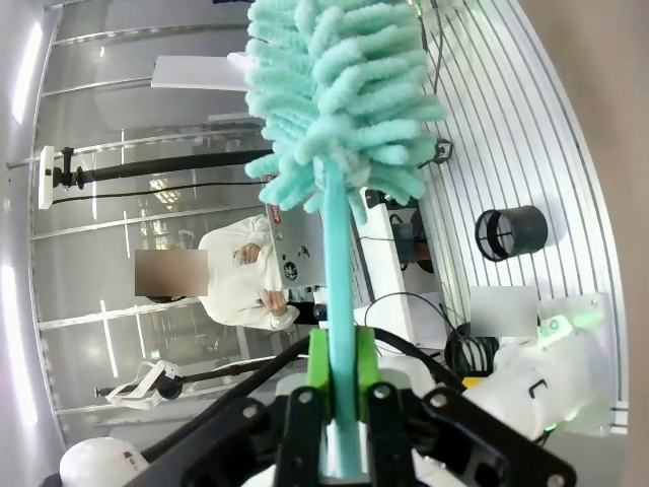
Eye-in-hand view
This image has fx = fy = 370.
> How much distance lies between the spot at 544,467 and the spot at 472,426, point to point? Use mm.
23 millimeters
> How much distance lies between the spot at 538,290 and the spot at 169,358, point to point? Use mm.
2254 millimeters
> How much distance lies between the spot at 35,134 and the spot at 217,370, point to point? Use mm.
2388 millimeters
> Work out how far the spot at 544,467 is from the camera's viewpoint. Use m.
0.064 meters
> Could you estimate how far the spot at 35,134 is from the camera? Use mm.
2029 millimeters
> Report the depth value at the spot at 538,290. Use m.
0.540 meters
